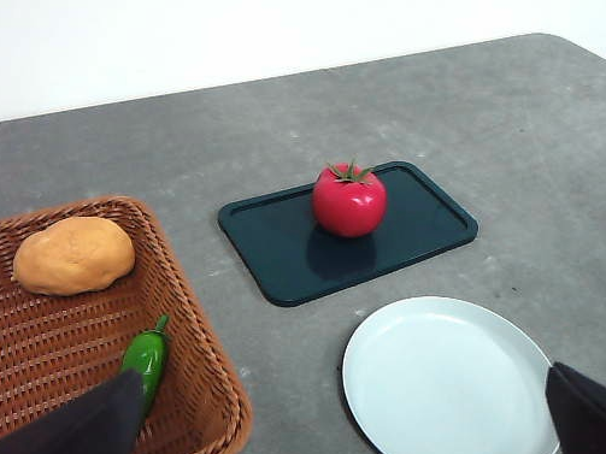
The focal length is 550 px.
left shift needed to align gripper with the wicker basket near (x=29, y=352)?
Yes

Left of the end effector or right of it, where's the dark tray near (x=299, y=264)?
I'm going with left.

How big is the sideways gap from the hand to the green pepper near (x=147, y=352), and which way?
About 15.3 centimetres left, I think.

How far left or right should I steer the arm to line up with the tomato near (x=347, y=195)?
It comes to 0.1 centimetres left.

What is the depth gap between the gripper fingertips and the green pepper near (x=147, y=352), along the approach direction only?
Close to 25.9 centimetres.

